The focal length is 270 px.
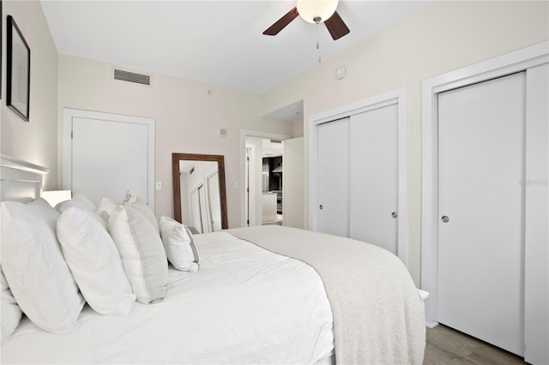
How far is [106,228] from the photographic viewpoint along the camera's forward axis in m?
1.27

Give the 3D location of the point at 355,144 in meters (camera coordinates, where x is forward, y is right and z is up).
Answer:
(3.02, 0.91, 0.43)

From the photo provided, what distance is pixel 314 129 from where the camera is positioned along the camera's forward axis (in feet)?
11.6

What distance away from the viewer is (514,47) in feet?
6.00

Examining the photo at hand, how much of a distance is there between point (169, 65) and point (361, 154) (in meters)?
2.58

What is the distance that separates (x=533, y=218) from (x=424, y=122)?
3.31 feet

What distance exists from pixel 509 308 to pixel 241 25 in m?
3.13

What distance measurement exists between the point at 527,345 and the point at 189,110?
4.13m

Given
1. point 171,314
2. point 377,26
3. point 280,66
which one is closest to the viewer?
point 171,314

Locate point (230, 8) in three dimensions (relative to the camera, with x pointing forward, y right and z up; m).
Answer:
(2.28, -0.37, 1.47)

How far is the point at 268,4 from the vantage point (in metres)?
2.22

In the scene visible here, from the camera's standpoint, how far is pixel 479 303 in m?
2.06

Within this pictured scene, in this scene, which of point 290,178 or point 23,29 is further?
point 290,178

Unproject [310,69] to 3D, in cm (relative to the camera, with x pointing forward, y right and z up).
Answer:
(352, 46, 147)

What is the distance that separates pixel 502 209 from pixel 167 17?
312cm

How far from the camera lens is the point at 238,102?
4.29 m

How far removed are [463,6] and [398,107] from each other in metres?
0.85

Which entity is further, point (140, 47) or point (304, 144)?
point (304, 144)

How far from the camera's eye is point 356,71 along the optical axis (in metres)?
2.90

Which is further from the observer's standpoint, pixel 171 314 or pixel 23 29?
pixel 23 29

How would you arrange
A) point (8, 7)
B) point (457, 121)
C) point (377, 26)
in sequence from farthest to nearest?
1. point (377, 26)
2. point (457, 121)
3. point (8, 7)

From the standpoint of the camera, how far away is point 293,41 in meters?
2.81

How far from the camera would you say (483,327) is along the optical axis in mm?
2035
